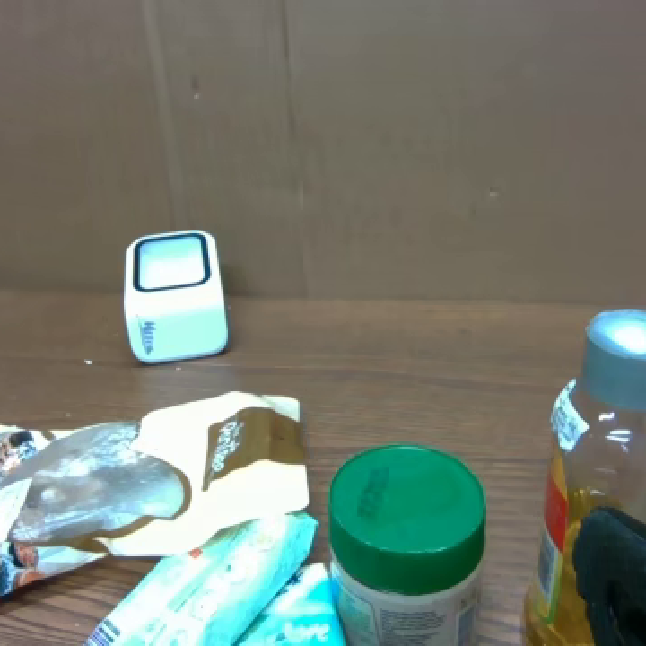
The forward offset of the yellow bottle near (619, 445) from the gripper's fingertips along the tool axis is 0.093 metres.
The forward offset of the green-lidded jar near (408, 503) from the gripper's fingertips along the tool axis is 0.116 metres.
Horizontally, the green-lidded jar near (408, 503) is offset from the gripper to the right.
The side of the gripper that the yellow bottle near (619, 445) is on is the right.
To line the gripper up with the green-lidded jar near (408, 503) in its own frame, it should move 0.045 metres to the right and 0.097 metres down.
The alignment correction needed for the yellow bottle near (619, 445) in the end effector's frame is 0.110 metres to the right and 0.051 metres down.
